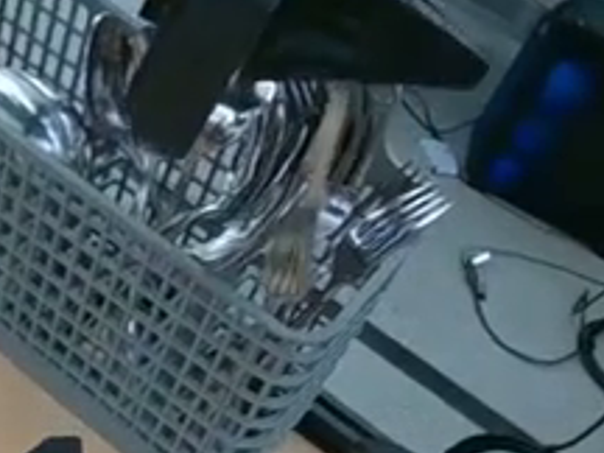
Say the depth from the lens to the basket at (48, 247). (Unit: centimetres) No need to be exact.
40cm.
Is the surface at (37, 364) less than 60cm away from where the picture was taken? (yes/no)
Yes.
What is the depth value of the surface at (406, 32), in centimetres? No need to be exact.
29cm.
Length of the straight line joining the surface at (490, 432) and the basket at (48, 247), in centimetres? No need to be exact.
153cm.
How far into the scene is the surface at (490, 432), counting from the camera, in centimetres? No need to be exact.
180cm.
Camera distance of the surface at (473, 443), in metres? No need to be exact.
1.60m.
